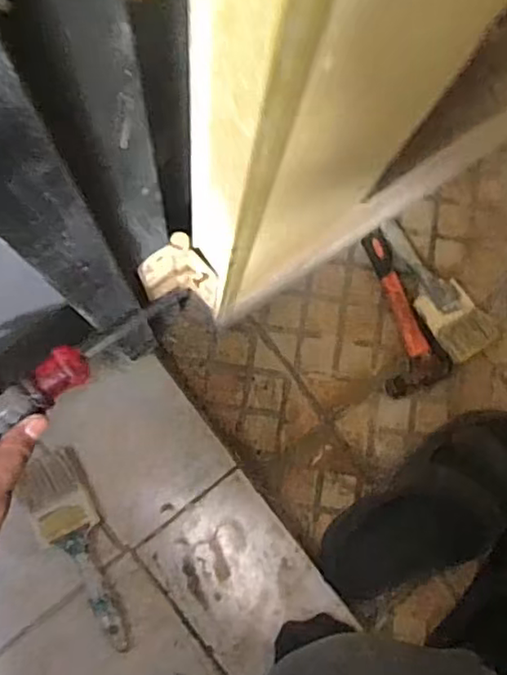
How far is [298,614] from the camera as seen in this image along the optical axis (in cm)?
64.5

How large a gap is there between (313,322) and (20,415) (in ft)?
1.262

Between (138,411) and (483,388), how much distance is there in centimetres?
39.7

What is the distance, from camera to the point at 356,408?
714mm

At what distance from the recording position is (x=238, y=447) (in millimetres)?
696

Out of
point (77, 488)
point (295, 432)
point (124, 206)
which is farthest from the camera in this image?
point (295, 432)

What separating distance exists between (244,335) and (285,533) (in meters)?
0.221

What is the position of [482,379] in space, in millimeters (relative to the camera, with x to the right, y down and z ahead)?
(265, 50, 730)

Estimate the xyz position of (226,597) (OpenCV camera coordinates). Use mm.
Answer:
(-28, 273, 646)

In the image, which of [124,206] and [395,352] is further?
[395,352]

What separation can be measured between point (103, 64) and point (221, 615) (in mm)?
580

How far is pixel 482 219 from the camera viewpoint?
756 mm

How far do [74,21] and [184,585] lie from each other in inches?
22.92

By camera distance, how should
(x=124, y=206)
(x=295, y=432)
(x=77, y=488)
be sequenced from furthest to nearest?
(x=295, y=432)
(x=77, y=488)
(x=124, y=206)

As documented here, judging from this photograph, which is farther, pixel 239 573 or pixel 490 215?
pixel 490 215

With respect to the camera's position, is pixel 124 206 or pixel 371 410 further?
pixel 371 410

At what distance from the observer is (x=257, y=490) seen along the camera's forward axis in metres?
0.683

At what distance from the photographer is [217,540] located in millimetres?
651

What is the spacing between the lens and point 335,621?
642 mm

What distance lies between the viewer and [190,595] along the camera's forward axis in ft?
2.107

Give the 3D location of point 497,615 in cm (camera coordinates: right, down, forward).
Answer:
(25.6, 29.3, 65.2)

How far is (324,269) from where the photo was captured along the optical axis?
0.727 m

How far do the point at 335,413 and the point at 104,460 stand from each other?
26.2cm
